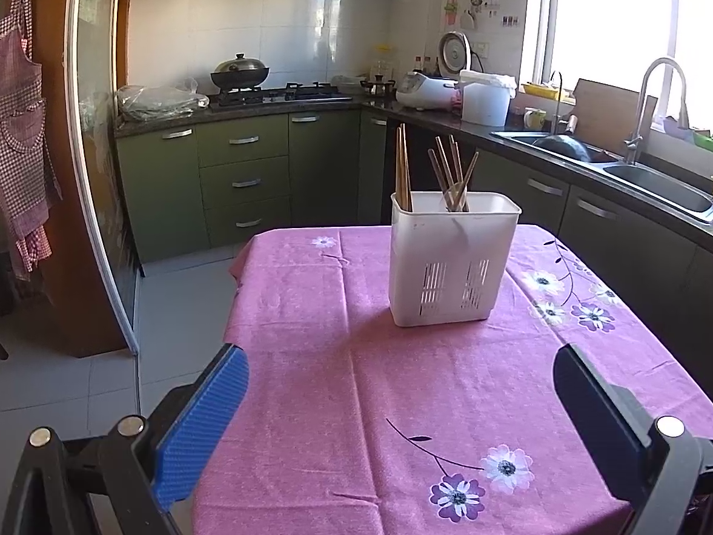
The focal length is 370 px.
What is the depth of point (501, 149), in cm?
115.3
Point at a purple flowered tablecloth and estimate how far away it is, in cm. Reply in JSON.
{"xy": [404, 424], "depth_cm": 33.3}
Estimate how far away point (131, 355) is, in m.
1.178
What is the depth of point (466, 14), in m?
1.794
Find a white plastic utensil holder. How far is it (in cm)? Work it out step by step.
Pixel: (454, 259)
Endpoints: (390, 258), (506, 260)
Span in the image = √((506 - 390)² + (260 - 258)²) = 116 px
Physical span ≈ 14.0 cm
Depth = focal length · physical span / span in the image = 370 · 14.0 / 116 = 44.7 cm
